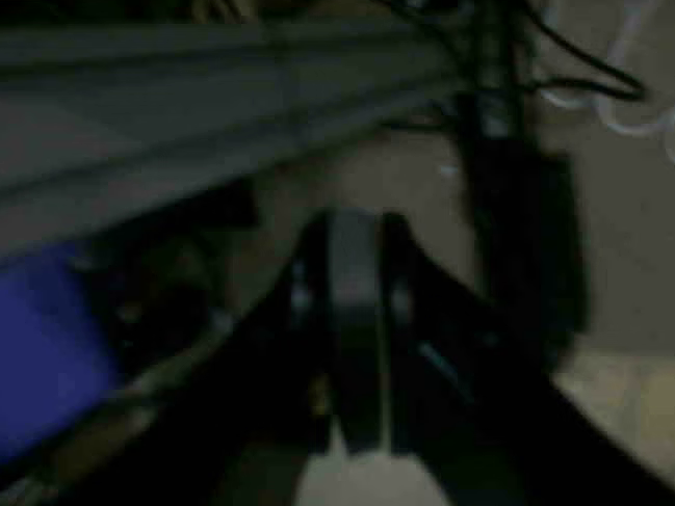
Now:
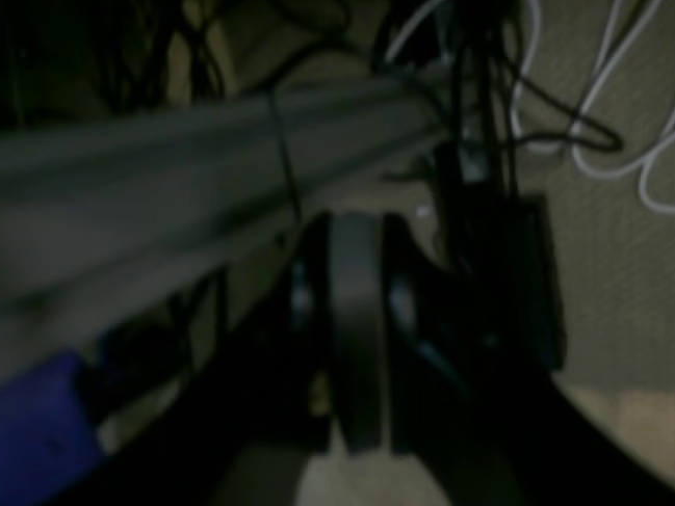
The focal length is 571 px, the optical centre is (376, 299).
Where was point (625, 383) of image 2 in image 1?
[649, 349]
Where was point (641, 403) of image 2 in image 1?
[665, 370]
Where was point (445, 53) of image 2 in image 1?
[467, 3]
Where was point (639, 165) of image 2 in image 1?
[668, 120]
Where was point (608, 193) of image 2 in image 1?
[637, 149]
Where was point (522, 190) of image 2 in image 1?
[546, 147]
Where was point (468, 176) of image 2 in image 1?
[490, 131]
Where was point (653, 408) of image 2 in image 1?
out of view
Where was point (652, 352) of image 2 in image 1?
out of view
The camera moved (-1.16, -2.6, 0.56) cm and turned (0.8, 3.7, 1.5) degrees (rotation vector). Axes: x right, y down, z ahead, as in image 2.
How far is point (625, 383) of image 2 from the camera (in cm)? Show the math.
Match in image 1: (649, 349)
Lens distortion: small
Corrected for the turn = (649, 349) rotated by (-0.8, -3.7, -1.5) degrees = (607, 349)
Shift in y = 349 - 383 = -34 px
Pixels from centre = 349 - 299 = 50 px
Depth = (focal length * move down - pixels from centre * move ahead) / shift = (571 * (-2.6) - 50 * 0.56) / (-34) = (-1484.6 - 28) / (-34) = -1512.6 / (-34) = 44.5 cm
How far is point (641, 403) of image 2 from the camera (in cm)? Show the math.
Match in image 1: (665, 370)
Lens distortion: small
Corrected for the turn = (665, 370) rotated by (-0.8, -3.7, -1.5) degrees = (622, 369)
Shift in y = 369 - 403 = -34 px
Pixels from centre = 369 - 299 = 70 px
Depth = (focal length * move down - pixels from centre * move ahead) / shift = (571 * (-2.6) - 70 * 0.56) / (-34) = (-1484.6 - 39.2) / (-34) = -1523.8 / (-34) = 44.8 cm
